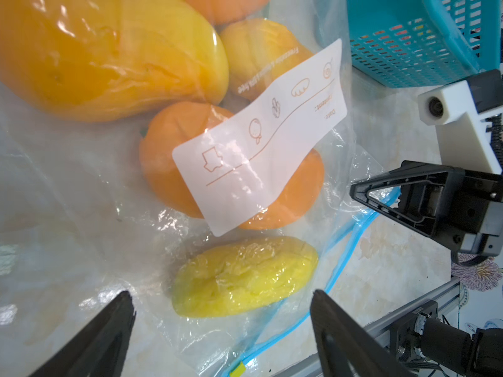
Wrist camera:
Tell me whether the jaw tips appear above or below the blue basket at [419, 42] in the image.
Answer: below
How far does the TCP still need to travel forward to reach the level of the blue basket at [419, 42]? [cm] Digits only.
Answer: 16.8
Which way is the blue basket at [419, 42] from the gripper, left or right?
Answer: right
